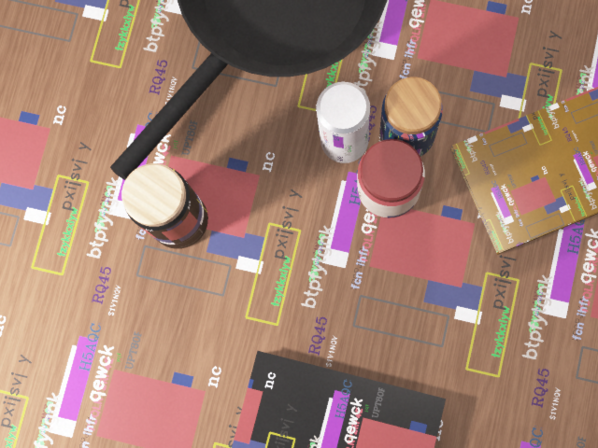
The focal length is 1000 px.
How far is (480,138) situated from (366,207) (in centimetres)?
14.7

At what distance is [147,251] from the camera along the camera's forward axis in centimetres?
110.3

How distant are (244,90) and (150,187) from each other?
21.8 cm

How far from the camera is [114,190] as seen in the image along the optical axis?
1.117m

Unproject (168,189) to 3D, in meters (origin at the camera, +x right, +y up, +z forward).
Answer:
(-0.124, 0.033, 0.960)

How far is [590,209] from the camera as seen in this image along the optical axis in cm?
107.0

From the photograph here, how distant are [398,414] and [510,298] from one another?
176mm

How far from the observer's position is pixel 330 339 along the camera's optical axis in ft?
3.528

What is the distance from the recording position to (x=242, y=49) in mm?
1132

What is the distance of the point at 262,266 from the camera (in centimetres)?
109.3

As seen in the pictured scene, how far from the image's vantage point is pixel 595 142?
3.549 ft

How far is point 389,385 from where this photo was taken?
40.97 inches

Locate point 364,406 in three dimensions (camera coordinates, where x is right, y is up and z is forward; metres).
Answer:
(0.068, -0.190, 1.038)

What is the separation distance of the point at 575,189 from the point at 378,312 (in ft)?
0.821

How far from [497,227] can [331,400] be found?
257mm

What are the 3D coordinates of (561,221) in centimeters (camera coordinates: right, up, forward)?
(28.2, 0.3, 106.9)

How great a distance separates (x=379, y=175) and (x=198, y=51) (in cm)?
27.8

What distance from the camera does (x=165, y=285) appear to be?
3.594 ft
